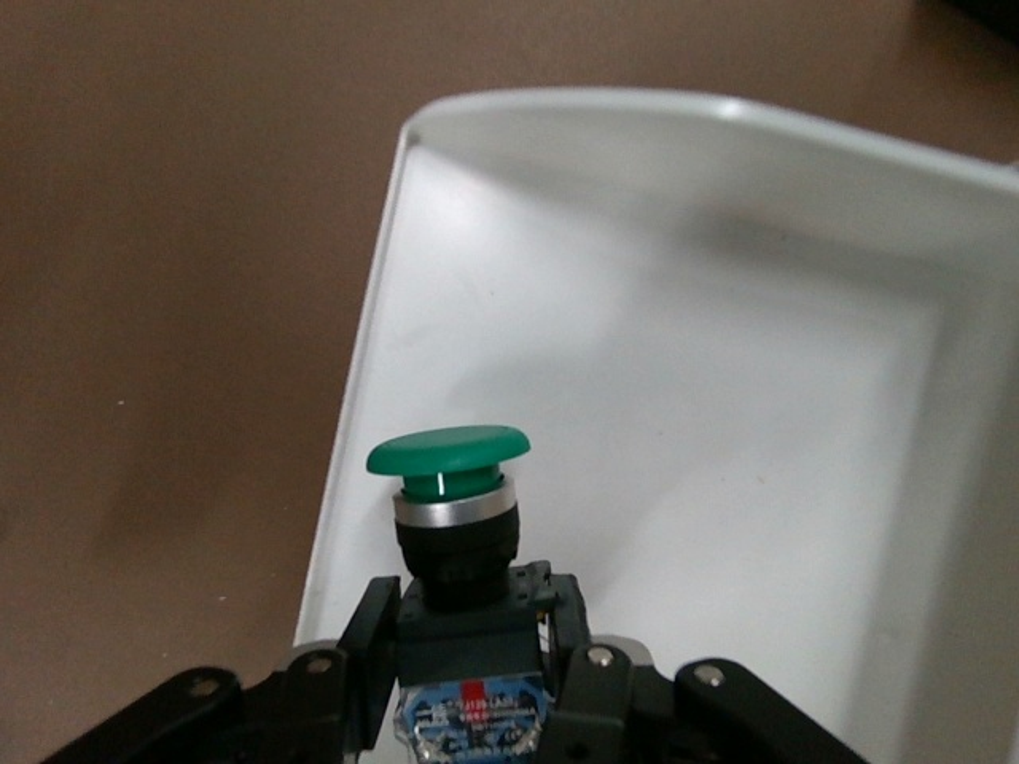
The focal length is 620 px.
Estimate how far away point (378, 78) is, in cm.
26.5
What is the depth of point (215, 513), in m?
0.27
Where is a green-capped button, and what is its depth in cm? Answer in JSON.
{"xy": [443, 465], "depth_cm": 13.5}
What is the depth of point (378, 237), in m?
0.27
